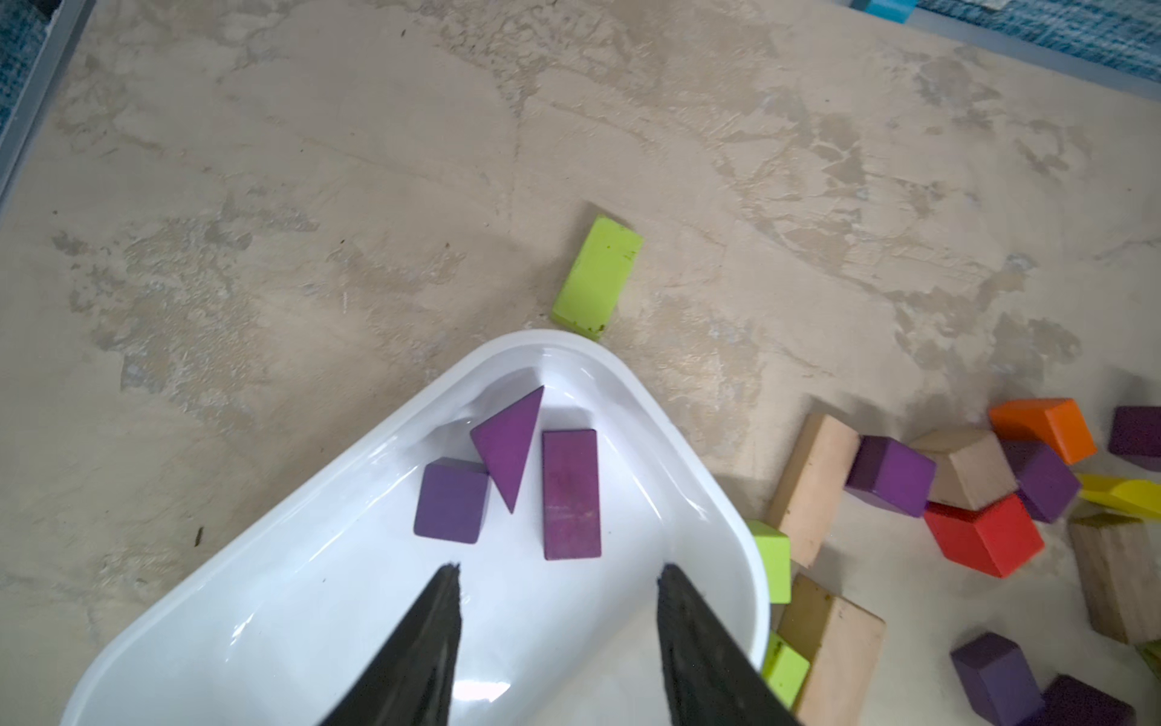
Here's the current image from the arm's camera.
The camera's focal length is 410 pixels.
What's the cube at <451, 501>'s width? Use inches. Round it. 1 inch
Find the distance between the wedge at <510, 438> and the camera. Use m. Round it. 0.19 meters
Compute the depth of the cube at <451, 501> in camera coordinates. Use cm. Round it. 18 centimeters
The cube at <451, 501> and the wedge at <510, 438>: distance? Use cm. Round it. 4 centimeters
